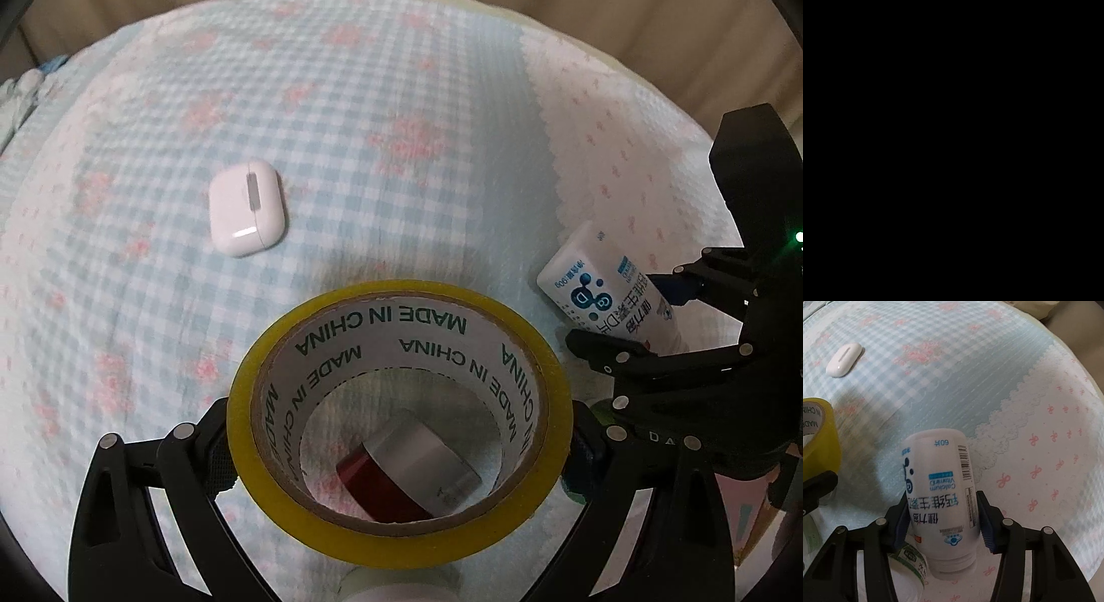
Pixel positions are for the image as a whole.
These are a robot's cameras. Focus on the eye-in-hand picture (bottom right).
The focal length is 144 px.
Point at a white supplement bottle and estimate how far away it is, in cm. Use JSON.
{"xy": [940, 485], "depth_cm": 8.3}
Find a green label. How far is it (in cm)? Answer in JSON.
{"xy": [908, 566], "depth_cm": 7.6}
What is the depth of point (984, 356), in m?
0.14
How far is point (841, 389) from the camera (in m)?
0.12
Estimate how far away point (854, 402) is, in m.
0.12
